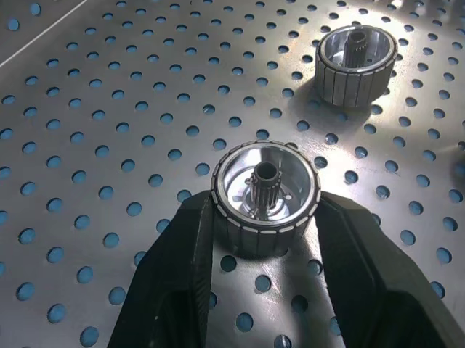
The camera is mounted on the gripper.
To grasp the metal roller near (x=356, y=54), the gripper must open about 3.3 cm.
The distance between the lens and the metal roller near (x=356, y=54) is 13.0 cm.
